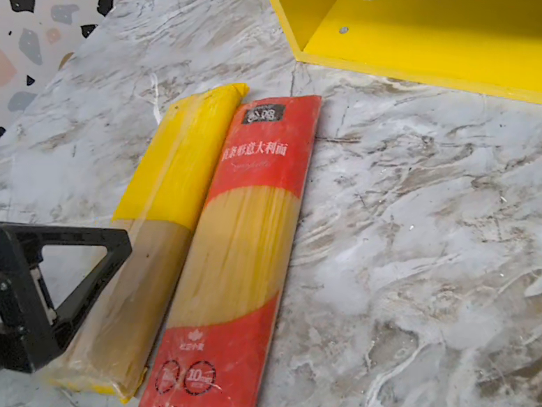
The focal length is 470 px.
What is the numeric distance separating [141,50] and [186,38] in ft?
0.20

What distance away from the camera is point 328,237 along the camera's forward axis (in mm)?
369

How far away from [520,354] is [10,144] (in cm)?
58.9

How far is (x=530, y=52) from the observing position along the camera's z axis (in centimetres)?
36.9

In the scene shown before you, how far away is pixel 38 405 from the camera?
0.40 meters

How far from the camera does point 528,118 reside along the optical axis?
348mm

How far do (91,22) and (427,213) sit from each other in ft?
2.02

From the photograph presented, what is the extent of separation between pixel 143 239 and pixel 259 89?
0.19 meters

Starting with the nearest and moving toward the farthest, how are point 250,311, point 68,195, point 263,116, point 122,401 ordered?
point 250,311, point 122,401, point 263,116, point 68,195

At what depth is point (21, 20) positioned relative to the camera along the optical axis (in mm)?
713

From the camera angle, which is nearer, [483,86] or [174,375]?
[174,375]

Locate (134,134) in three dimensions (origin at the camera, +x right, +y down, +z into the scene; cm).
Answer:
(-13.3, -6.4, 54.4)

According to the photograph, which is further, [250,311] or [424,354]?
[250,311]

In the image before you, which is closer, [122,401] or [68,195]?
[122,401]

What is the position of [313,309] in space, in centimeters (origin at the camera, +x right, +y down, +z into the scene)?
(3.3, 7.3, 34.0)

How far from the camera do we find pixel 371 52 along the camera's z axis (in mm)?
450

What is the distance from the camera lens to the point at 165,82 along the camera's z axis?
574mm

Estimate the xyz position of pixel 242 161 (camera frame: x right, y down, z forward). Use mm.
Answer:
(-18, -31, 406)

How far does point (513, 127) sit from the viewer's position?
35.0cm

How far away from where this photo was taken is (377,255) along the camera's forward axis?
1.116ft

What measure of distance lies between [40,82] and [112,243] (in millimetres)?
511

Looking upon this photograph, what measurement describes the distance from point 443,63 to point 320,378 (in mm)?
273

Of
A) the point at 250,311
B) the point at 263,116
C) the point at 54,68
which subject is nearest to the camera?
the point at 250,311
